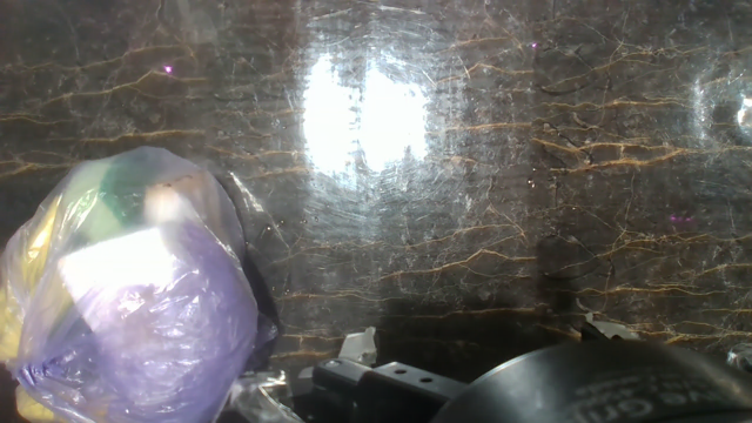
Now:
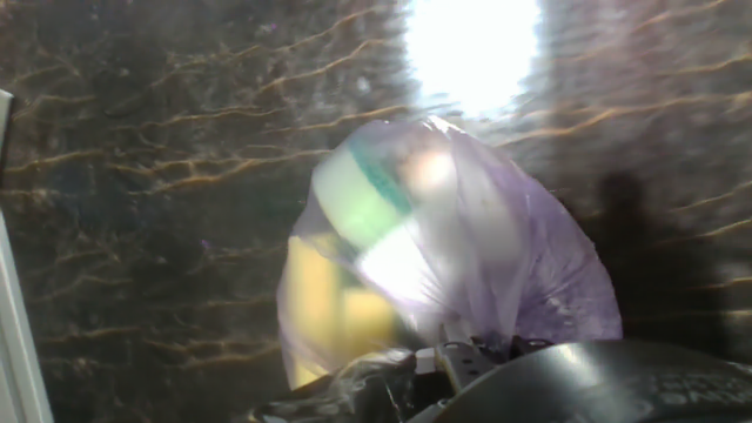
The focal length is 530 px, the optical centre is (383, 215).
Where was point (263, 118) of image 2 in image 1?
[48, 127]
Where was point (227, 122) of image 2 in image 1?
[13, 127]
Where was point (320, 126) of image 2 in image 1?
[100, 140]
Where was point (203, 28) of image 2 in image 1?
[5, 41]
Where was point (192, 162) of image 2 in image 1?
out of view
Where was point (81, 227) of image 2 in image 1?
out of view
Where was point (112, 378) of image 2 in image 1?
out of view
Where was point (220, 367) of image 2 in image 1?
out of view
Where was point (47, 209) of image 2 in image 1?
out of view
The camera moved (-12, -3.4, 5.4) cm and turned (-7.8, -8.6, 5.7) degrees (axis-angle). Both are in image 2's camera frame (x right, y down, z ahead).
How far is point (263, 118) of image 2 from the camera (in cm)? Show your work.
In image 1: (48, 127)
Lens distortion: small
With the camera's turn undone = (48, 127) rotated by (7.8, 8.6, -5.7) degrees = (133, 90)
Disparity in x = 133 - 263 = -130 px
Pixels from centre = 133 - 383 = -250 px
Depth = (focal length × move right - pixels from centre × move ahead) / disparity = (530 × (-12) - (-250) × 5.4) / (-130) = (-6360 - (-1350)) / (-130) = -5010 / (-130) = 38.5 cm
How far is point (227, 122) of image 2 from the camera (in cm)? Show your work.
In image 1: (13, 127)
Lens distortion: small
With the camera's turn undone = (13, 127) rotated by (7.8, 8.6, -5.7) degrees = (103, 94)
Disparity in x = 103 - 227 = -124 px
Pixels from centre = 103 - 383 = -280 px
Depth = (focal length × move right - pixels from centre × move ahead) / disparity = (530 × (-12) - (-280) × 5.4) / (-124) = (-6360 - (-1512)) / (-124) = -4848 / (-124) = 39.1 cm
